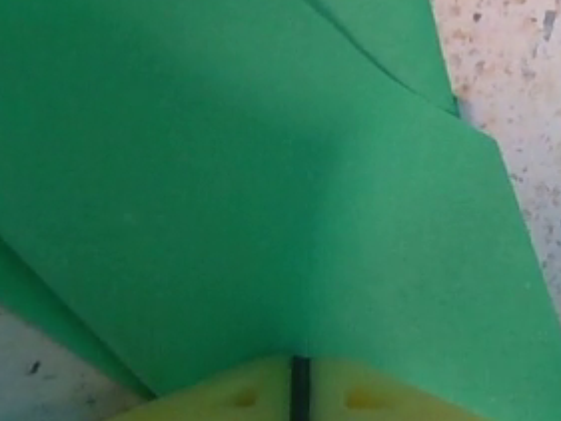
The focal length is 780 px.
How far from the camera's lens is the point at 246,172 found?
0.084 m

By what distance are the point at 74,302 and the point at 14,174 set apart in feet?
0.048

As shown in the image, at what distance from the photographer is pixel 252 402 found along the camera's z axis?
8.3 cm

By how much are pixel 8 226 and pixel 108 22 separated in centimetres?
2.1

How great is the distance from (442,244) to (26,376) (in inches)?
2.14

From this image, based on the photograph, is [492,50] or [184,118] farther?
[492,50]

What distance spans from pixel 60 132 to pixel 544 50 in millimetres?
73

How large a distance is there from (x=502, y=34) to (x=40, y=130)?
6.5 cm

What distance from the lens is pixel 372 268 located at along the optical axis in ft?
0.324

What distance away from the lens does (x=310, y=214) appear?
9.1 cm

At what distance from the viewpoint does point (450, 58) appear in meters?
0.100

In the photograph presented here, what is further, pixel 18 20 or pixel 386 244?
pixel 386 244

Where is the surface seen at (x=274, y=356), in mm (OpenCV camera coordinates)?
(-1, 16, 92)

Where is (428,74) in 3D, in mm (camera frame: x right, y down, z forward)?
(19, -17, 97)

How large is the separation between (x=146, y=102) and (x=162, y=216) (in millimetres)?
12

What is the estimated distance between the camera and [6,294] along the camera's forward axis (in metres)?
0.075

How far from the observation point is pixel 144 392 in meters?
0.087

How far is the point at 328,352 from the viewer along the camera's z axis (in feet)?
0.324

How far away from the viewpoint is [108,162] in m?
0.075

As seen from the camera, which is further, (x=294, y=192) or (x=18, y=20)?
(x=294, y=192)

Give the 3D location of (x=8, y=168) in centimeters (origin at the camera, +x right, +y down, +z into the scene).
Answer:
(-2.4, -0.4, 7.0)
